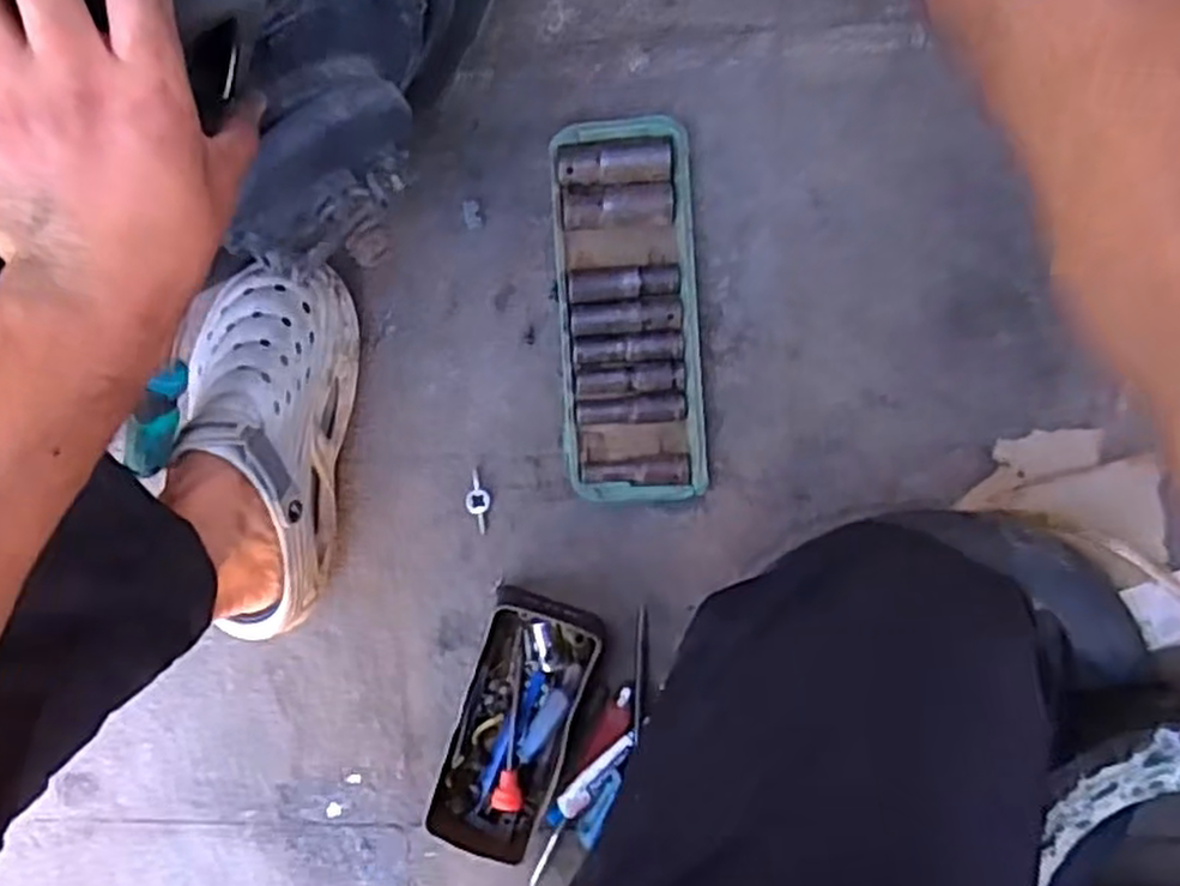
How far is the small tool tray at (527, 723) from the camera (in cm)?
67.6
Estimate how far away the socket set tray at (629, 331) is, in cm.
64.5
